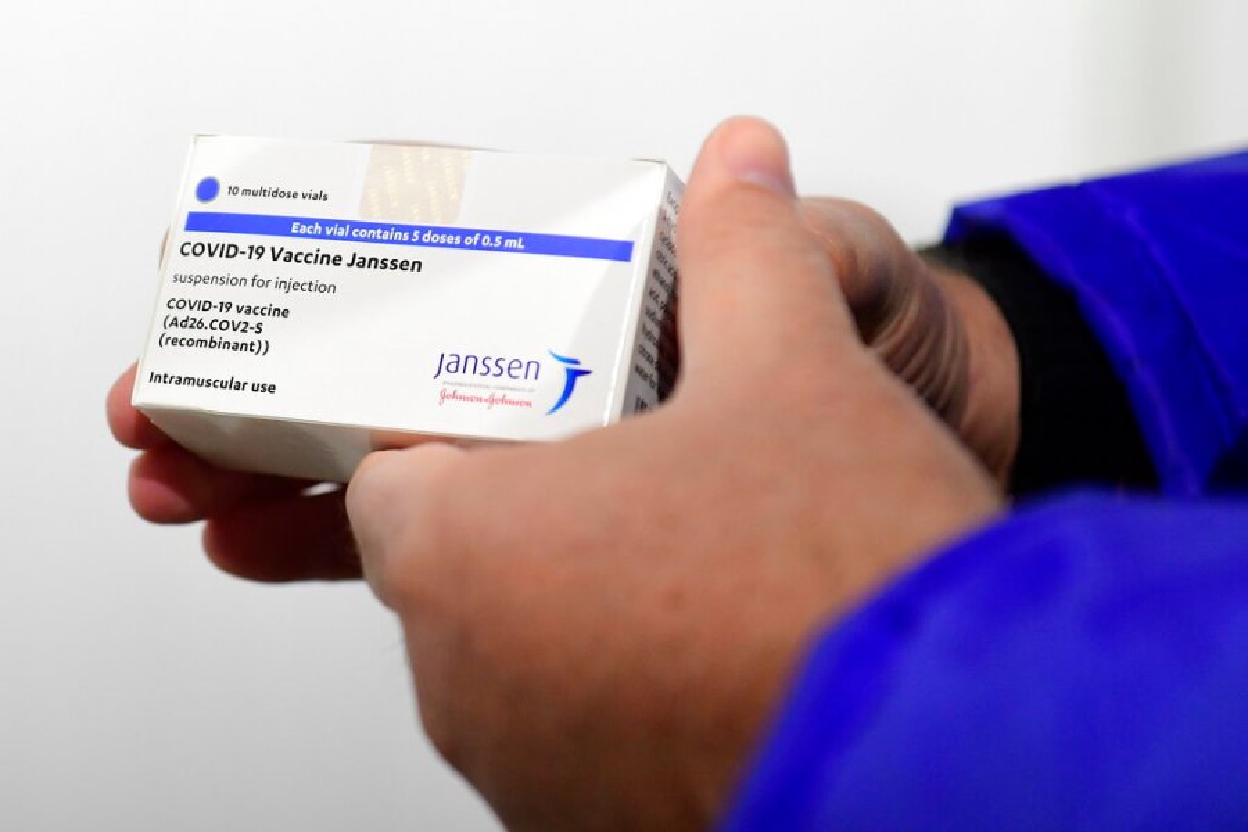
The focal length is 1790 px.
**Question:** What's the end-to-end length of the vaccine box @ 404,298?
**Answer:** Best guess, 9.7 centimeters.

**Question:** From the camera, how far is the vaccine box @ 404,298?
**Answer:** It's 33.2 centimeters away.

